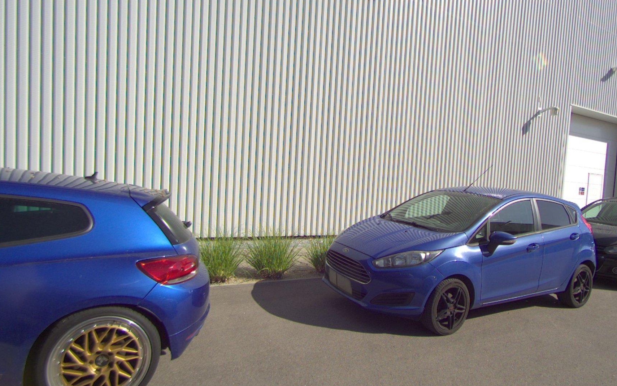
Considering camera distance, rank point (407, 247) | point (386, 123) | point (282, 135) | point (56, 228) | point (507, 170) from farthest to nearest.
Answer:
1. point (507, 170)
2. point (386, 123)
3. point (282, 135)
4. point (407, 247)
5. point (56, 228)

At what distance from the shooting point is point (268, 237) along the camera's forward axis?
205 inches

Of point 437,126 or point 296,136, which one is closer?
point 296,136

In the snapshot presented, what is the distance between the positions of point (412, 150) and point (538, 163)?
218 inches

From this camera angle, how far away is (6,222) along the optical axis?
2011 mm

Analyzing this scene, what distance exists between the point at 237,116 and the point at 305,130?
1.53m

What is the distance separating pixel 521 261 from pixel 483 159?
719 cm

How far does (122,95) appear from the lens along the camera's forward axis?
6318mm

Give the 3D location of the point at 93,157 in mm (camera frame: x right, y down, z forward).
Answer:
(-3632, -582, 6150)

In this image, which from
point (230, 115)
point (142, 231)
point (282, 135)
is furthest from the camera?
point (282, 135)

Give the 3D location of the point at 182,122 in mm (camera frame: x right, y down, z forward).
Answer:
(-2338, -1256, 6745)

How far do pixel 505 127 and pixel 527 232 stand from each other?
793 cm

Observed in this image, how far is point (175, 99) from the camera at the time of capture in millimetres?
6664

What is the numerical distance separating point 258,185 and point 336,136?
2162mm

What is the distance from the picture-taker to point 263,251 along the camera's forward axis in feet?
16.6

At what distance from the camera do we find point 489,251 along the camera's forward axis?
12.3ft

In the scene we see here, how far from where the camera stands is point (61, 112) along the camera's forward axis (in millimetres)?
5950

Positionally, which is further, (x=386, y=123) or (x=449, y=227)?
(x=386, y=123)

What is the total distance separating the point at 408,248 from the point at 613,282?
4.86 metres

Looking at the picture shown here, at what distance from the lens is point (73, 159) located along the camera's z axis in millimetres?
6019

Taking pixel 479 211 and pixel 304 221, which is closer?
pixel 479 211

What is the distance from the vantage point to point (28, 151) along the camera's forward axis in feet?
18.9

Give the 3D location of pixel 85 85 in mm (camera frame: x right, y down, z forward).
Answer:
(-3712, -1715, 6076)
